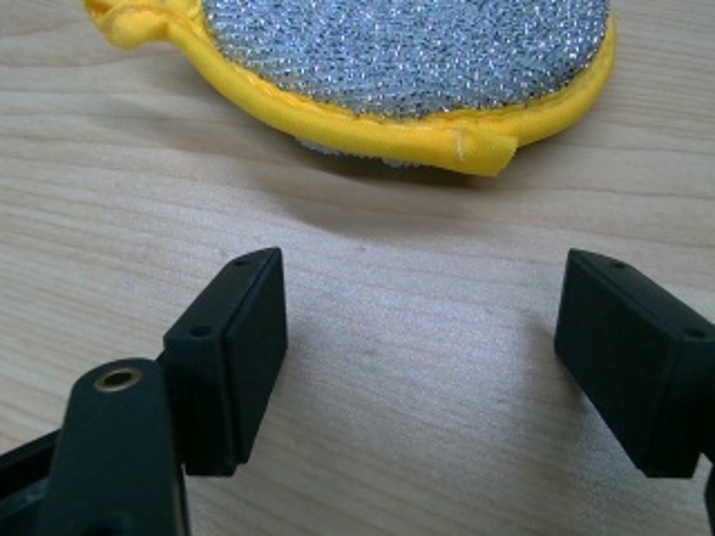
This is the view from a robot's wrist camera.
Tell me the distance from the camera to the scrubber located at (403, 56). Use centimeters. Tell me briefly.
It's 11.2 cm away.
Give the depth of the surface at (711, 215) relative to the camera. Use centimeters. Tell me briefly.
12.1 cm from the camera.
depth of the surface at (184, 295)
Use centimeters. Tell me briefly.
Looks like 11.6 cm.
